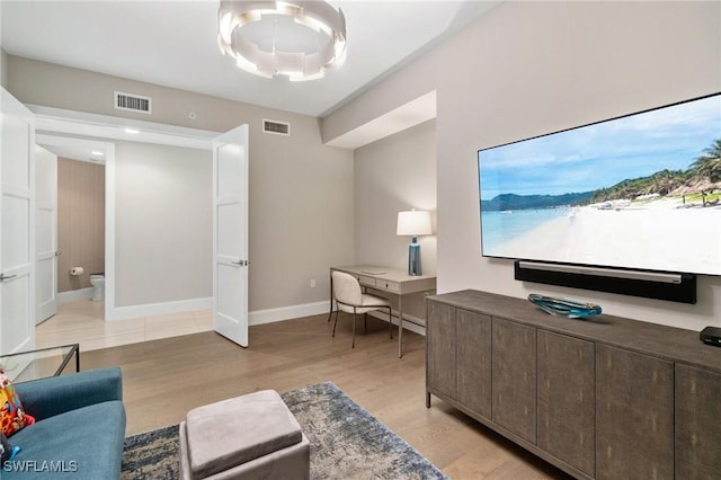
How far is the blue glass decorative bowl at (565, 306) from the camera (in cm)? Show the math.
Edges: (527, 299), (601, 313)
Real span ≈ 41.4 cm
Apparent span = √((601 - 527)² + (313 - 299)²) = 75 px
Focal length ≈ 320 px
Distance from the camera = focal length · real span / apparent span = 320 · 41.4 / 75 = 176.6 cm
